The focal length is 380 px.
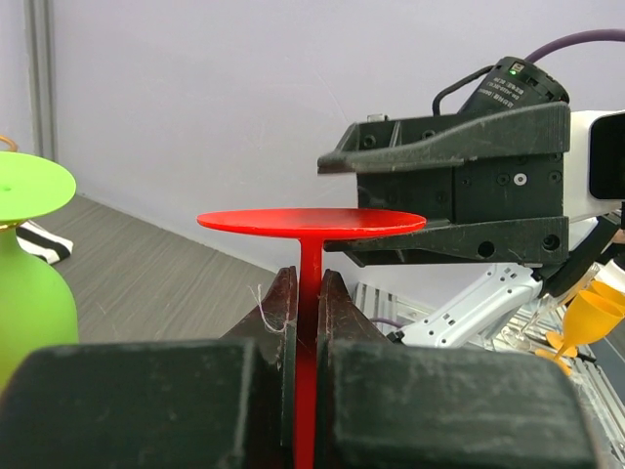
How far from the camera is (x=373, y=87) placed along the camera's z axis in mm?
642

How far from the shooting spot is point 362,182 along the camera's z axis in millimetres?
206

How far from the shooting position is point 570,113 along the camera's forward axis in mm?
182

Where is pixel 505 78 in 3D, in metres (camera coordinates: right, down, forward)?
(0.125, -0.103, 0.246)

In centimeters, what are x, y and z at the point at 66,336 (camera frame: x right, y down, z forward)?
(-19.0, 7.7, 29.2)

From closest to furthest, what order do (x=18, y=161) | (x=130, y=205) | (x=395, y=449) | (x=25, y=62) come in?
(x=395, y=449), (x=18, y=161), (x=25, y=62), (x=130, y=205)

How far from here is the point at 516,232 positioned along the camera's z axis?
0.173 meters

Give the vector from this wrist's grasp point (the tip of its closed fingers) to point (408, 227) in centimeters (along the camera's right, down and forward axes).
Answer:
(3.0, -2.0, -3.8)

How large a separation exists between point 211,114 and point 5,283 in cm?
53.1

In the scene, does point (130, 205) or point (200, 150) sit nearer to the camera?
point (200, 150)

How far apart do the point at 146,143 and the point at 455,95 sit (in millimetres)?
588

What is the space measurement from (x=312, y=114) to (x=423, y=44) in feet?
0.699

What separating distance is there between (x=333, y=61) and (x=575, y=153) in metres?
0.521

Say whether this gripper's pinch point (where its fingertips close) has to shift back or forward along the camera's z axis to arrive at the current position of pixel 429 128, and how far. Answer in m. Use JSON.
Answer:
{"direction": "forward", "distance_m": 0.039}

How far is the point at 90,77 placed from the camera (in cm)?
71.7

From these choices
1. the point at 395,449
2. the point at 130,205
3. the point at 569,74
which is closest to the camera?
the point at 395,449

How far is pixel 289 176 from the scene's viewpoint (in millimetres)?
747

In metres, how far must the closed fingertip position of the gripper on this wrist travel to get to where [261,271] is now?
0.633

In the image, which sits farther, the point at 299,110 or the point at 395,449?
the point at 299,110

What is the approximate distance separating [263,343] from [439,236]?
10.8 centimetres

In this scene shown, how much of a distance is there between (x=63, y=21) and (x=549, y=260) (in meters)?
0.844

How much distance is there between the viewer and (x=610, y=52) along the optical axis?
57.2 cm

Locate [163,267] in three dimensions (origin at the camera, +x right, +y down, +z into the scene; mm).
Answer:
(-271, 56, 692)

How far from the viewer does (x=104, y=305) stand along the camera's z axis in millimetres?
584

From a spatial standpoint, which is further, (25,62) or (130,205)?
(130,205)

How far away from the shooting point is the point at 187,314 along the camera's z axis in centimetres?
62.2

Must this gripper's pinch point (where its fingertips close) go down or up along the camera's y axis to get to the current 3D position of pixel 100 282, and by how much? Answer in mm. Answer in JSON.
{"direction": "down", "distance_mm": 59}
